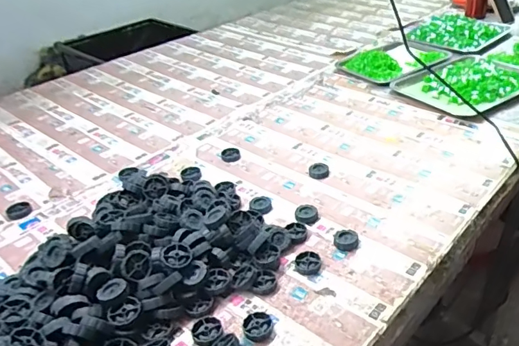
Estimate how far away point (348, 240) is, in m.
0.74
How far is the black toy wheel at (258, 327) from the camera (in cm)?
62.1
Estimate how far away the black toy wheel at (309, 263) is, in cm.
71.2
